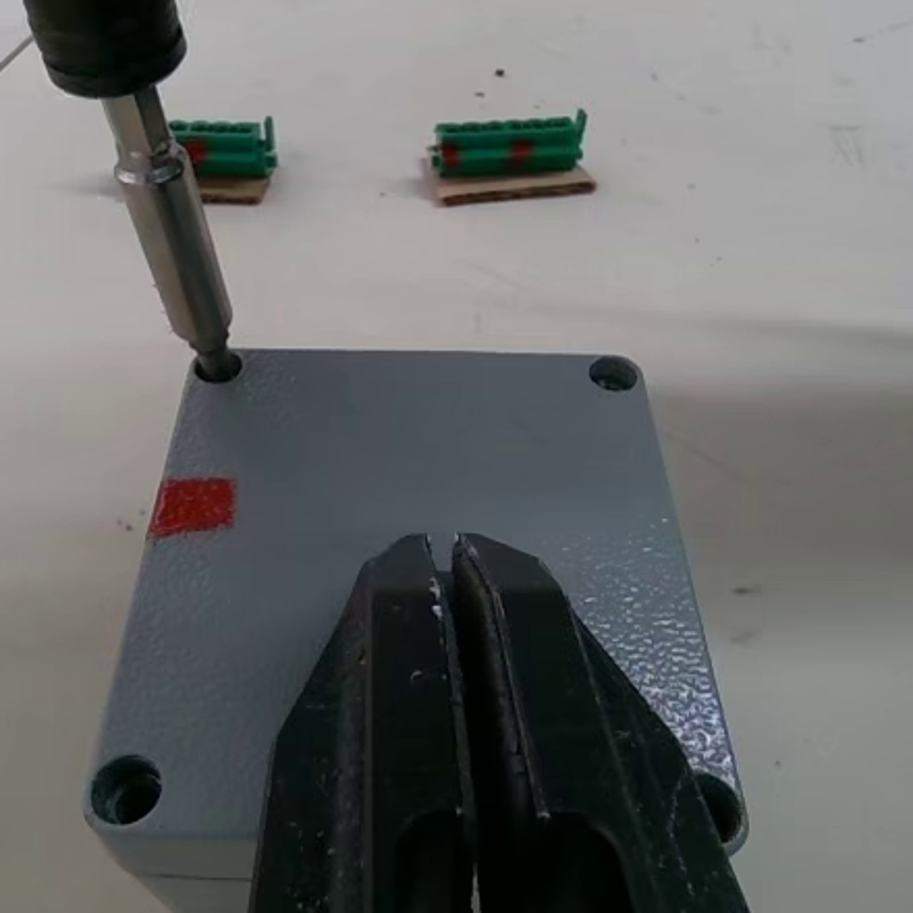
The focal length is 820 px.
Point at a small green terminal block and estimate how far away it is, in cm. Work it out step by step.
Location: (536, 144)
Edge pixels: (507, 121), (511, 173)
Apparent span = sqrt((511 - 507)**2 + (173 - 121)**2) = 52 px
Physical span ~ 1.6 cm
Distance = focal length * physical span / apparent span = 820 * 1.6 / 52 = 25.2 cm
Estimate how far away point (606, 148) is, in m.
0.281
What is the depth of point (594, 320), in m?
0.223
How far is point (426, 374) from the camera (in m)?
0.125
